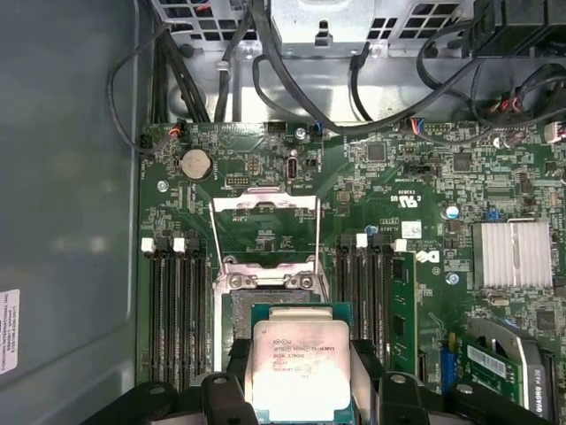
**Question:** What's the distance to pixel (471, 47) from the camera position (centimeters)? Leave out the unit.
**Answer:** 19.0

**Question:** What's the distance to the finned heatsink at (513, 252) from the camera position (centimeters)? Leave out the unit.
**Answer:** 22.0

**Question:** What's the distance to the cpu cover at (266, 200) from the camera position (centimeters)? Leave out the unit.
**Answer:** 23.7

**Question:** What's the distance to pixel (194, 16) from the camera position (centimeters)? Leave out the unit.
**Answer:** 22.4

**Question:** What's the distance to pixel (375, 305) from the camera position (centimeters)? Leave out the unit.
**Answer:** 22.8

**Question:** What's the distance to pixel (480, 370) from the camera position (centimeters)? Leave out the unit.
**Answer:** 18.8

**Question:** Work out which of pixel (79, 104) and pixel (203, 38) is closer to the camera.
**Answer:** pixel (79, 104)

